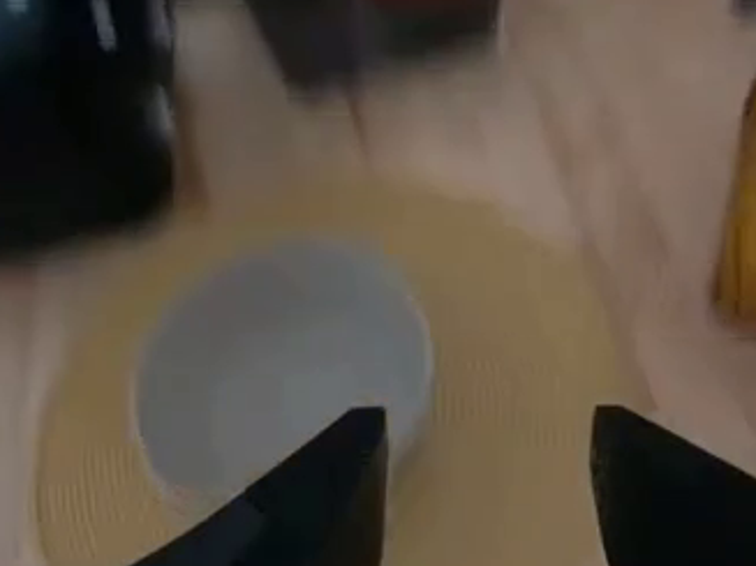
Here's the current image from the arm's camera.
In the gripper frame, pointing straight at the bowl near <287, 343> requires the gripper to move down.
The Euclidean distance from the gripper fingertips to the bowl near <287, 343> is 38.3 centimeters.
